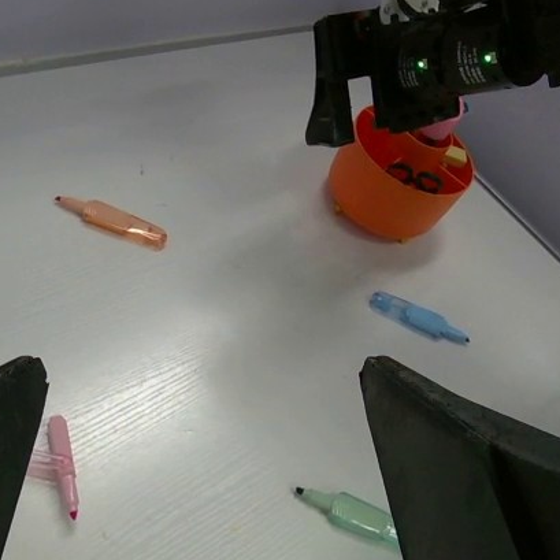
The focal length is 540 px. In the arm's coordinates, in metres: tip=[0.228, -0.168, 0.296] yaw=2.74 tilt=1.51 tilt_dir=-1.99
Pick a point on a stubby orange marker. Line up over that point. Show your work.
Stubby orange marker: pixel (99, 214)
Where the gripper would land: (113, 557)
Error right in the picture ~ -0.051 m
Error up in the picture ~ 0.309 m
Picture right, in the arm's axes = (cos(yaw), sin(yaw)) = (cos(2.74), sin(2.74)) = (-0.920, 0.391)
Picture up, in the arm's axes = (-sin(yaw), cos(yaw)) = (-0.391, -0.920)
Move = error right * picture right + error up * picture up = -0.051 * (-0.920, 0.391) + 0.309 * (-0.391, -0.920) = (-0.074, -0.304) m
New position = tip + move = (0.228, -0.168) + (-0.074, -0.304) = (0.154, -0.472) m
Length of the move = sqrt((-0.074)**2 + (-0.304)**2) = 0.313 m
Lined up to begin with (within 0.02 m)? 0.313 >= 0.02, so no
